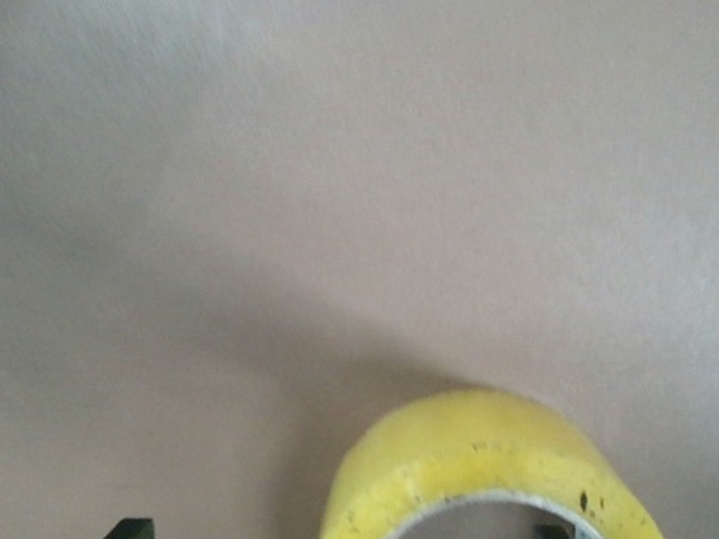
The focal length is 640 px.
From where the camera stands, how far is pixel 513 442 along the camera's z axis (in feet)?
0.555

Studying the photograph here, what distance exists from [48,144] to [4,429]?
10.4 cm

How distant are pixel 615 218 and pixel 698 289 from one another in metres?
0.038

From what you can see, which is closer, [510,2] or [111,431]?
[510,2]

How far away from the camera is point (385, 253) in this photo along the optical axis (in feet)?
0.705

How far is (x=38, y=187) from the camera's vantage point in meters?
0.220

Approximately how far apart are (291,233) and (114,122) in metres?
0.068

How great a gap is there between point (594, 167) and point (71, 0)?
0.175m

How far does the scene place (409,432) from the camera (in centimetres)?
19.2

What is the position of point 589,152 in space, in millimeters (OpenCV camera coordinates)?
(75, -38, 207)

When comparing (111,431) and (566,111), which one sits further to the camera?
(111,431)

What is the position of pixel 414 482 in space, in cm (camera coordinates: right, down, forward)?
(1.5, 5.7, 16.7)

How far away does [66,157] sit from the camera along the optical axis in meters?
0.218

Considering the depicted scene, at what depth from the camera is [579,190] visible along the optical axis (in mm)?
208

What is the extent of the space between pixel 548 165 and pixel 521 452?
94 mm

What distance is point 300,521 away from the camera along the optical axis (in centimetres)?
22.9

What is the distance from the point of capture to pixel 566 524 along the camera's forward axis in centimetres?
21.7

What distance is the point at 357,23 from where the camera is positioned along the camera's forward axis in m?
0.207

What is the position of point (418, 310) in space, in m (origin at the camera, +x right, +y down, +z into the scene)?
(0.020, 0.014, 0.216)

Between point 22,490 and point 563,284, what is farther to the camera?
point 22,490

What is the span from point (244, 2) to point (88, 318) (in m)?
0.118
